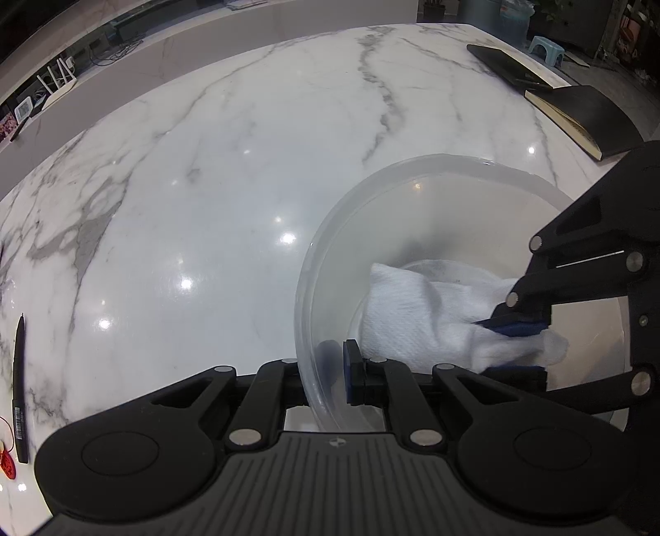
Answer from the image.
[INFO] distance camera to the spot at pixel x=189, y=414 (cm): 6
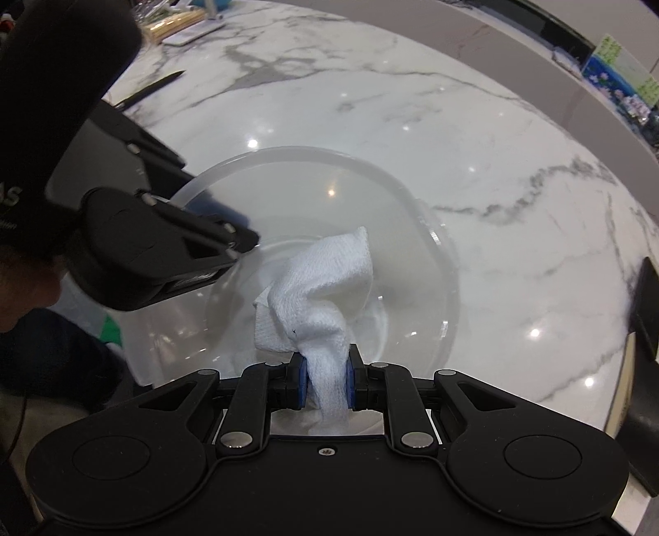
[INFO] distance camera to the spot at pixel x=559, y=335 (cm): 21
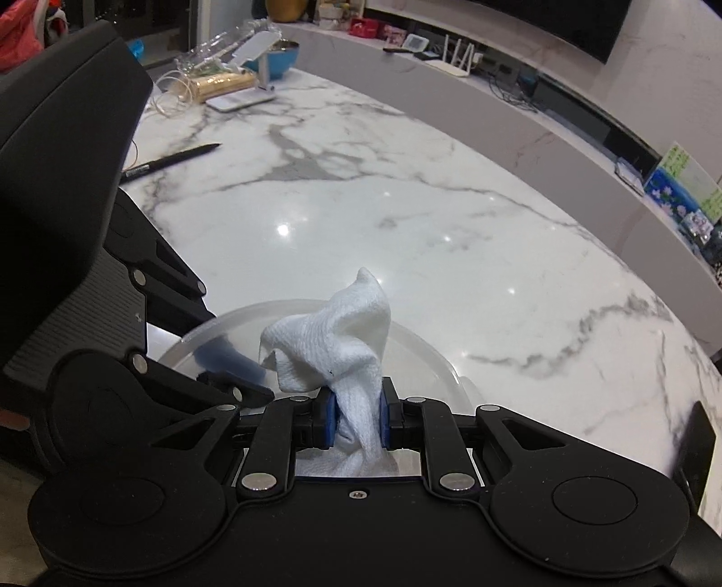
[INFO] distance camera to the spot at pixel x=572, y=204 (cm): 112
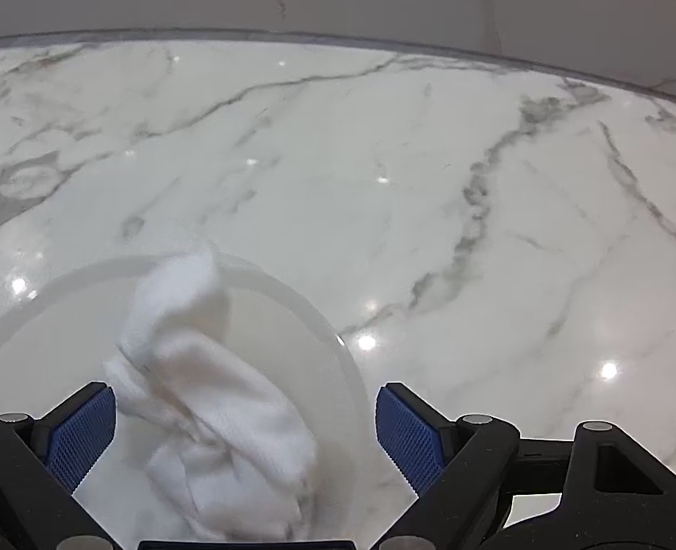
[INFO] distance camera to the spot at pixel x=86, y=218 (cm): 34
